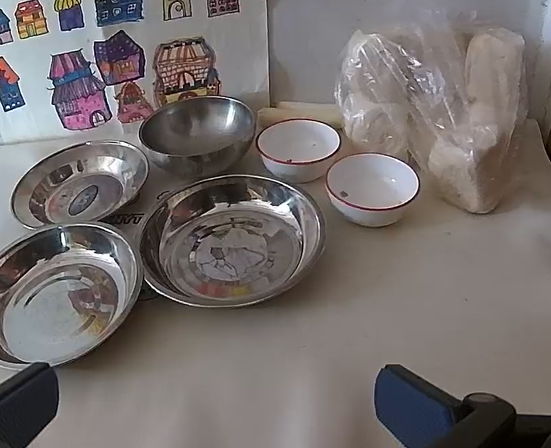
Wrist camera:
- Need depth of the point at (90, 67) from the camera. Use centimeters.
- 55.6 cm
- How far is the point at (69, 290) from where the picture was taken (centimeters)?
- 41.5 cm
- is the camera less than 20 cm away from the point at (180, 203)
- No
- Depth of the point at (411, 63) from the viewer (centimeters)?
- 42.9 cm
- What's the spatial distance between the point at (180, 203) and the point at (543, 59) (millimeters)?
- 466 mm
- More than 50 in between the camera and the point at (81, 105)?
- No
